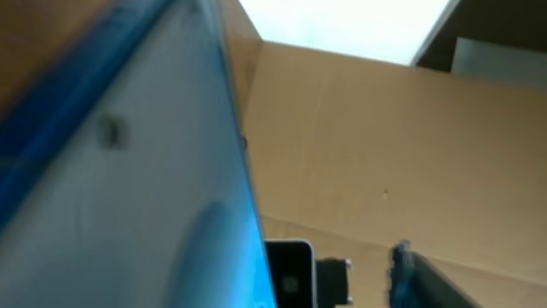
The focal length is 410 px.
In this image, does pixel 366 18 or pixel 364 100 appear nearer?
pixel 366 18

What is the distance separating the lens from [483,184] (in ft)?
2.738

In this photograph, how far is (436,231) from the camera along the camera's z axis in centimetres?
85.3

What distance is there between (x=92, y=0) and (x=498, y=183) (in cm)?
80.4

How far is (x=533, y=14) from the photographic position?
35.95 inches

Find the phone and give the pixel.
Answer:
[81,216]

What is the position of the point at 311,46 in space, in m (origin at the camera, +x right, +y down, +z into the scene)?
(0.091, -0.252, 0.939)

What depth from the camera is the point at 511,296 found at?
81.5 cm

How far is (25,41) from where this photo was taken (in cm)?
31.6

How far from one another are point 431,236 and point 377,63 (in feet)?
1.295

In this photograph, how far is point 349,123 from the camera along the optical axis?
91.3 centimetres

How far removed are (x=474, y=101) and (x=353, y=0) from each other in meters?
0.385

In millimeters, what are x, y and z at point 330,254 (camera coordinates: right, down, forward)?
(127, 218, 905)

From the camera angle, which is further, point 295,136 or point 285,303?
point 295,136

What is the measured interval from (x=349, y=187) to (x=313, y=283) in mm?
704

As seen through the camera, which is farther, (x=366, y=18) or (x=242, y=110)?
(x=242, y=110)

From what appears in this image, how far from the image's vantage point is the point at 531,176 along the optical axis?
81.2 centimetres

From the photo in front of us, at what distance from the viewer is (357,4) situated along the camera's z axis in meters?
0.666
